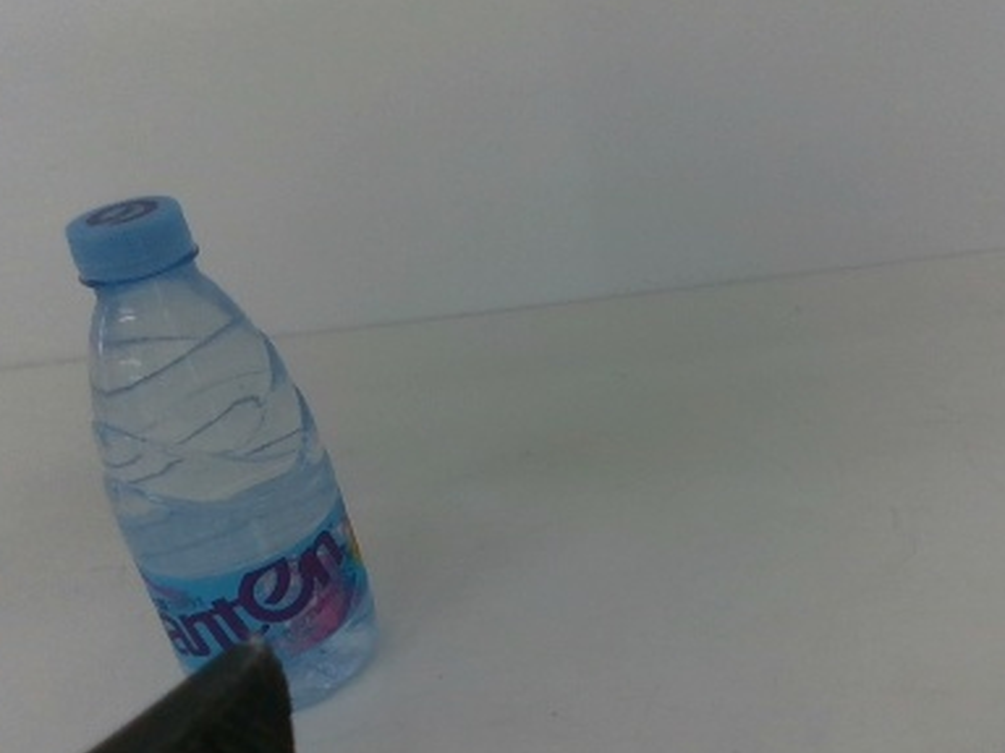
Lengthwise, the bottle comes in at around 17 centimetres.
The bottle is approximately 6 centimetres in width.
